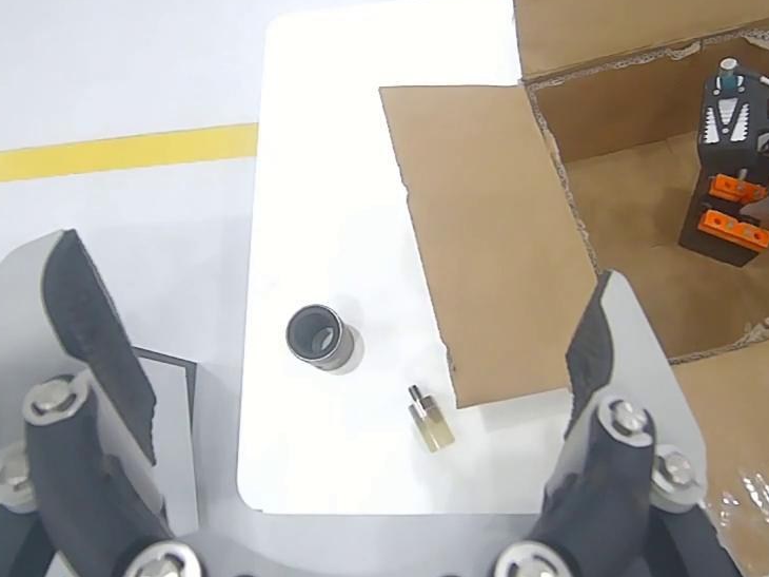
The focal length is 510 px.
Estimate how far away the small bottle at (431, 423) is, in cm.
46.6
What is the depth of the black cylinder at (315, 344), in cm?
43.8
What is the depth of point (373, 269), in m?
0.530
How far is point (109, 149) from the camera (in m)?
1.361
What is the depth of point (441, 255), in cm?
32.4
